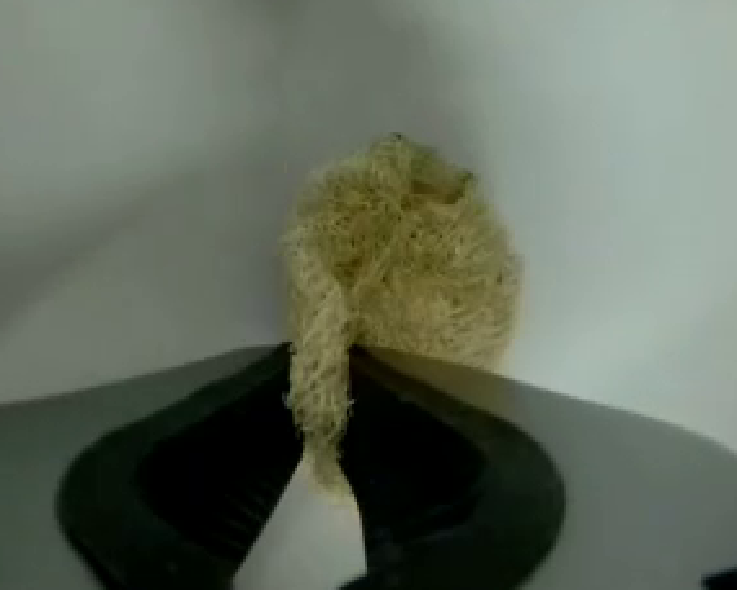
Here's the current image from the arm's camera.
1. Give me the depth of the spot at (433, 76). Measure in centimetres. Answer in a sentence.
From where the picture was taken, the spot at (433, 76) is about 10.8 centimetres away.
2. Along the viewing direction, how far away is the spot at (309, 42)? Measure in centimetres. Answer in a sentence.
From the lens, the spot at (309, 42) is about 10.0 centimetres away.
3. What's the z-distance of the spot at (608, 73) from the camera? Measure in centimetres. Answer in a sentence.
The camera is separated from the spot at (608, 73) by 10.4 centimetres.
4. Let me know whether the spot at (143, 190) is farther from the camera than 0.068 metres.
yep
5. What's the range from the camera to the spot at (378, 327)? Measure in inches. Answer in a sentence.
The depth of the spot at (378, 327) is 4.9 inches.
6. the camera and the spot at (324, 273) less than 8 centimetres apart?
nope
